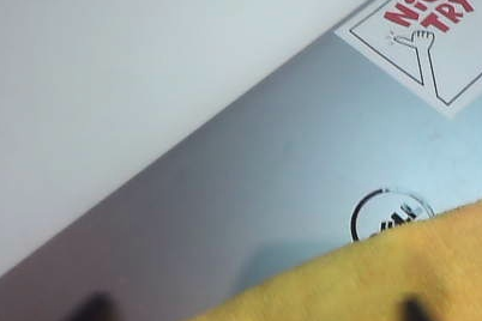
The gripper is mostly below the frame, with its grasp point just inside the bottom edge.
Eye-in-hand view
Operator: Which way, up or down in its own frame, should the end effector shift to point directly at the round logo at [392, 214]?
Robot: down
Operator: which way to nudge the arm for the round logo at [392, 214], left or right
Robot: right
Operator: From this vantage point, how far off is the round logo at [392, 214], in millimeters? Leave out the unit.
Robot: 260
